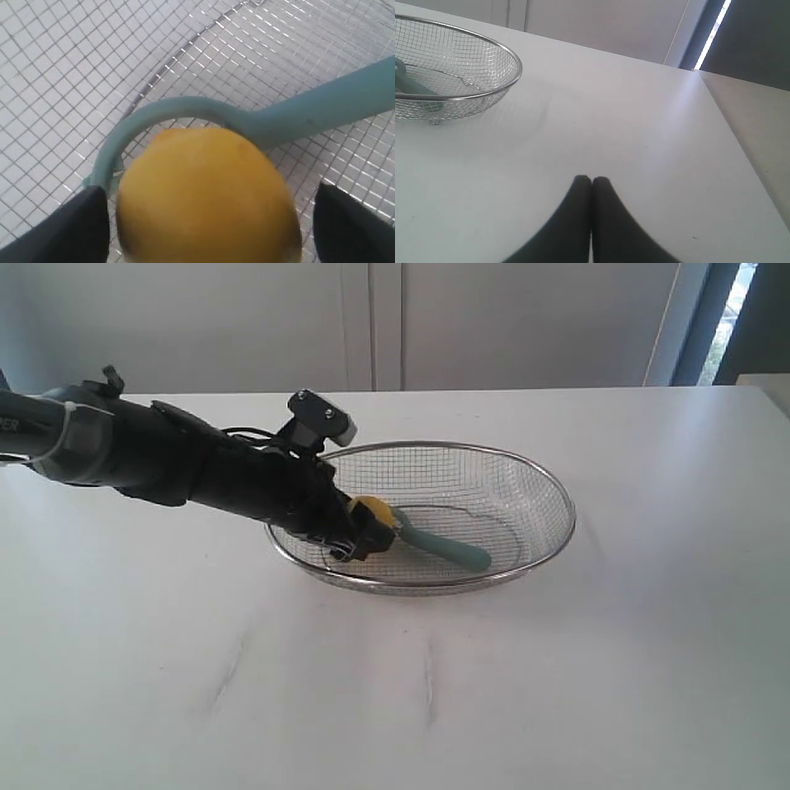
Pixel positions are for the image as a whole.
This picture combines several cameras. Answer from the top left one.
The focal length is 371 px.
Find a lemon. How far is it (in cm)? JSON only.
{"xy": [209, 226], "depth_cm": 9.2}
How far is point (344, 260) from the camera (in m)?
0.10
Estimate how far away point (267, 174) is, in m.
0.10
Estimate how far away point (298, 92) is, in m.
0.18
